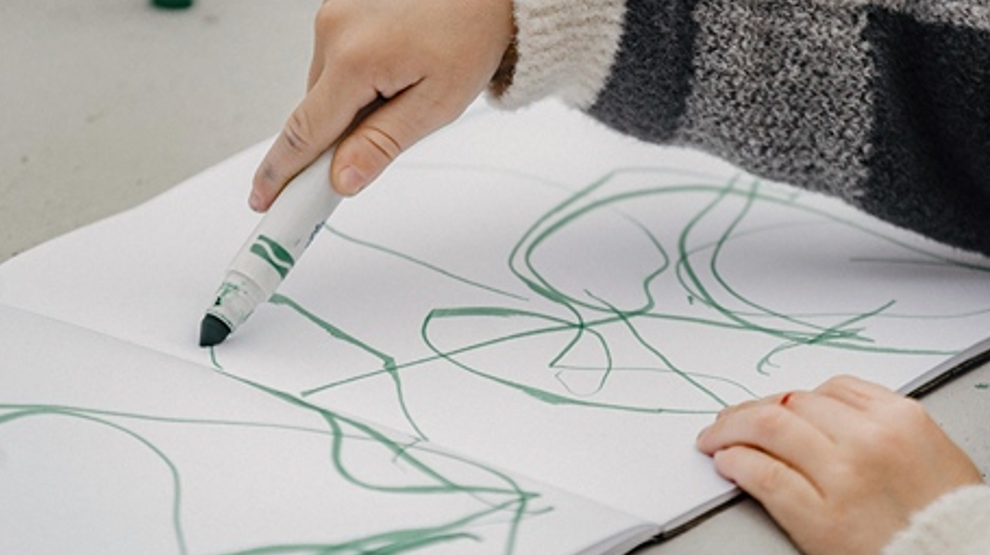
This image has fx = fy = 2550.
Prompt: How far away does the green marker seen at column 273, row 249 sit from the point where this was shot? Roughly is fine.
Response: 660 millimetres

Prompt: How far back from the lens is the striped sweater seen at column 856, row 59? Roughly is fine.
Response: 706 millimetres

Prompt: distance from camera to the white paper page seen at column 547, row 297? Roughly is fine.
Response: 694 millimetres

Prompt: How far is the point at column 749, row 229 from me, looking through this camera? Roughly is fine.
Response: 740 millimetres

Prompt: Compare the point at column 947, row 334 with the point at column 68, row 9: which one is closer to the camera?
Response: The point at column 947, row 334

